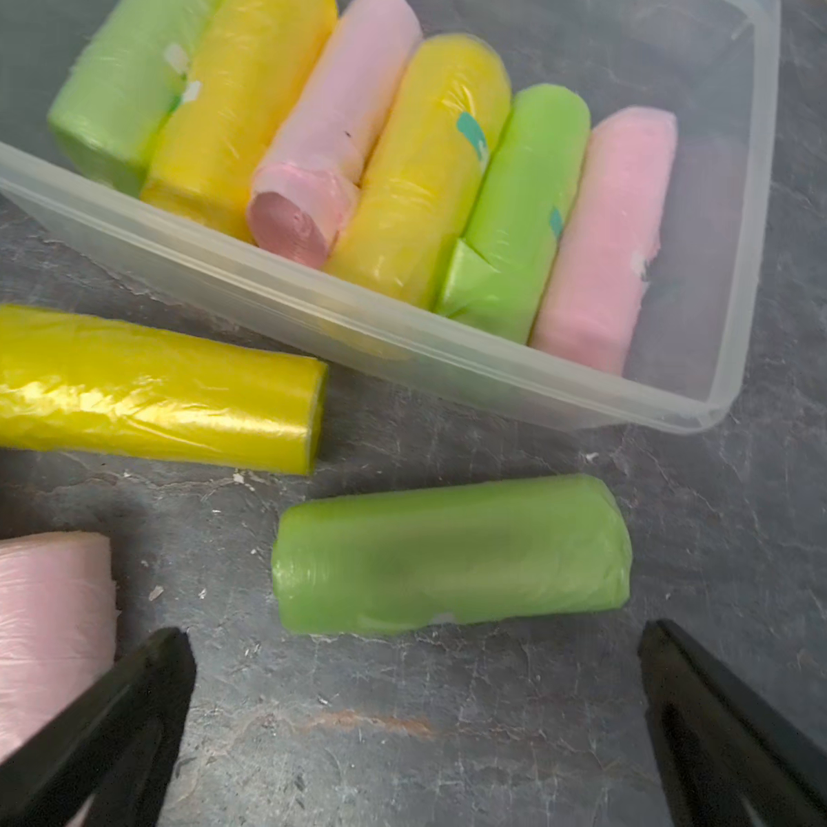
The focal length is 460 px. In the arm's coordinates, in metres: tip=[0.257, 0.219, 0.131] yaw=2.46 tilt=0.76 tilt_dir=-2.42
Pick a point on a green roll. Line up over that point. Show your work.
Green roll: at (452, 555)
Spot straight below the gripper: (381, 612)
Error right in the picture ≈ 0.027 m
Error up in the picture ≈ 0.019 m
Picture right, in the arm's axes = (cos(yaw), sin(yaw)) = (cos(2.46), sin(2.46)) = (-0.777, 0.630)
Picture up, in the arm's axes = (-sin(yaw), cos(yaw)) = (-0.630, -0.777)
Move = error right · picture right + error up · picture up = 0.027 · (-0.777, 0.630) + 0.019 · (-0.630, -0.777) = (-0.033, 0.002) m
Target = tip + move = (0.257, 0.219) + (-0.033, 0.002) = (0.224, 0.221) m
Length of the move = √((-0.033)² + 0.002²) = 0.033 m
Already lined up (within 0.02 m)? 0.033 ≥ 0.02, so no
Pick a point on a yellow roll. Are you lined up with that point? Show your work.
Yellow roll: at (132, 391)
Spot straight below the gripper: (381, 612)
Error right in the picture ≈ -0.095 m
Error up in the picture ≈ 0.073 m
Picture right, in the arm's axes = (cos(yaw), sin(yaw)) = (cos(2.46), sin(2.46)) = (-0.777, 0.630)
Picture up, in the arm's axes = (-sin(yaw), cos(yaw)) = (-0.630, -0.777)
Move = error right · picture right + error up · picture up = -0.095 · (-0.777, 0.630) + 0.073 · (-0.630, -0.777) = (0.028, -0.117) m
Target = tip + move = (0.257, 0.219) + (0.028, -0.117) = (0.285, 0.102) m
Length of the move = √(0.028² + (-0.117)²) = 0.120 m
Lined up (within 0.02 m)? 0.120 ≥ 0.02, so no
